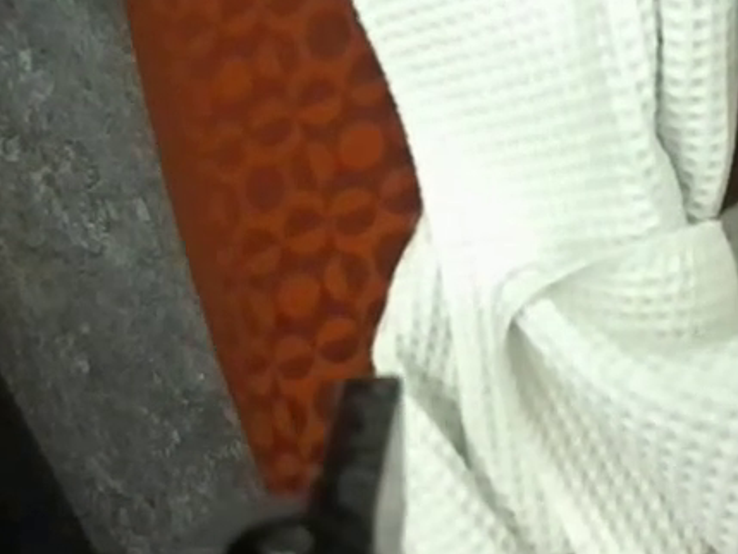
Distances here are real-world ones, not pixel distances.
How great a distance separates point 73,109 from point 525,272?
29.53 inches

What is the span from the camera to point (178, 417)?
1.02 metres

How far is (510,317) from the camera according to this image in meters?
0.29

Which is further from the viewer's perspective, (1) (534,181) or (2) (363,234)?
(2) (363,234)

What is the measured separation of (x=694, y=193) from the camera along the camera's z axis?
0.967ft

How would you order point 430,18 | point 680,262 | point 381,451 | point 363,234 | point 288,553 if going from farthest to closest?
point 363,234, point 430,18, point 680,262, point 381,451, point 288,553

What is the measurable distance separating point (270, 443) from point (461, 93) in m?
0.12

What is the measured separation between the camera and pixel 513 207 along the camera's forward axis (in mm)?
303

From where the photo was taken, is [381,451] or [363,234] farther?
[363,234]

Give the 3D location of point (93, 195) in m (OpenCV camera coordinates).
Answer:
(-0.210, -0.063, 1.001)

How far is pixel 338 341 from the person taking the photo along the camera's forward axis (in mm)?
345

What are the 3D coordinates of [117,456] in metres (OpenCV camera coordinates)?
(-0.201, 0.146, 1.053)

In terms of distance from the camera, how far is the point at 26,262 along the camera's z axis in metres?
1.04

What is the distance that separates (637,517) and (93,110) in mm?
767

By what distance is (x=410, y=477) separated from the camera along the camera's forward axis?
316 mm

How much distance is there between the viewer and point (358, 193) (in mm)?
336

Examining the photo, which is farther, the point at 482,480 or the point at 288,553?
the point at 482,480

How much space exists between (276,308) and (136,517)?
752 mm

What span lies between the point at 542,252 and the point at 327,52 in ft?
0.27

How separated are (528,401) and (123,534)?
32.75 inches

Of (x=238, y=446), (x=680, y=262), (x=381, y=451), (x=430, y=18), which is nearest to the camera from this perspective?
(x=381, y=451)

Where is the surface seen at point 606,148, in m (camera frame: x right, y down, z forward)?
(0.055, -0.030, 0.287)

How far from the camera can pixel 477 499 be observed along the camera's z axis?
12.16 inches
